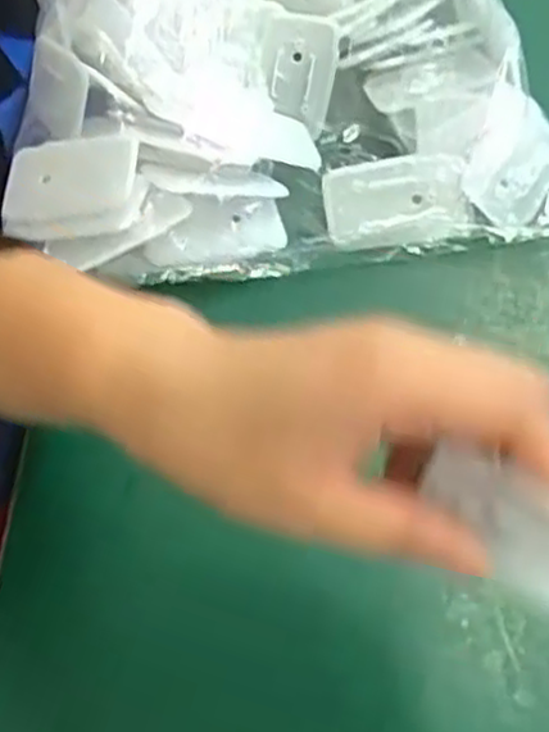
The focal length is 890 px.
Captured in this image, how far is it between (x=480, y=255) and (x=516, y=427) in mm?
208

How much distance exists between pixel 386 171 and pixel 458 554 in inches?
9.48

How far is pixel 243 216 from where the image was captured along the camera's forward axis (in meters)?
0.427

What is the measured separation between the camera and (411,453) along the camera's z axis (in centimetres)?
26.7

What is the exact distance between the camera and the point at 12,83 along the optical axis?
0.711 meters

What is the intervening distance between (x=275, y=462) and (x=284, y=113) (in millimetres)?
278

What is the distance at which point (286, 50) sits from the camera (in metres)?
0.477

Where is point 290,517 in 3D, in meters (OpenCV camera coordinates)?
(0.005, 0.043, 0.253)

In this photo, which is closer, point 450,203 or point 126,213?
point 126,213

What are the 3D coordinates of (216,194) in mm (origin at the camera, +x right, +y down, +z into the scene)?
(-28, -82, 424)

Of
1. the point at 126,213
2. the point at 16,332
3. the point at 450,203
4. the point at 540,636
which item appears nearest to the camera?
the point at 16,332

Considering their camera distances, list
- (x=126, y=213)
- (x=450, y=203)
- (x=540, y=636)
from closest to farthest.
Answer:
1. (x=540, y=636)
2. (x=126, y=213)
3. (x=450, y=203)

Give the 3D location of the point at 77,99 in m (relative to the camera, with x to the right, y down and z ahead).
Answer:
(-0.099, -0.135, 0.446)

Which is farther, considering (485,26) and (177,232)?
(485,26)

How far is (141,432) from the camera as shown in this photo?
262 mm

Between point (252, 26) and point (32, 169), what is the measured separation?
0.463 feet

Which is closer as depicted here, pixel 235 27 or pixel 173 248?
pixel 173 248

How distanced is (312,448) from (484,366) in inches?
2.17

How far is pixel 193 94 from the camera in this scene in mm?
442

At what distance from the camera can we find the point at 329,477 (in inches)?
9.62

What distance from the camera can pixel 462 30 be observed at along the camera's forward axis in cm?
47.8

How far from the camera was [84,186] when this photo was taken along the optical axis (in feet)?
1.377

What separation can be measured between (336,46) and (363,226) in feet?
0.367
